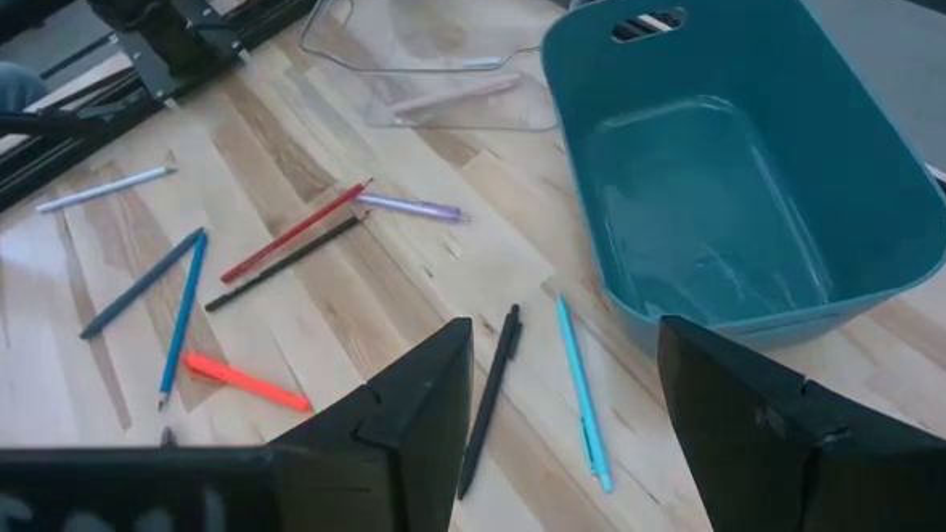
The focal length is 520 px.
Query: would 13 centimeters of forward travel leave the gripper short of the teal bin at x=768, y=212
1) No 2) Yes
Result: 2
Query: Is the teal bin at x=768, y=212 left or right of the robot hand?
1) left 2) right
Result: 2
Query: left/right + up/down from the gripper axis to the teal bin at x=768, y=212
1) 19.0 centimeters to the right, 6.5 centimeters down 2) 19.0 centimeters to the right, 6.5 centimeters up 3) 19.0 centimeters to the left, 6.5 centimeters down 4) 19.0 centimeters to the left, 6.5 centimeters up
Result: 1
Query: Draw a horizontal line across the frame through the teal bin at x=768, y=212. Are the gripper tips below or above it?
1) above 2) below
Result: 2
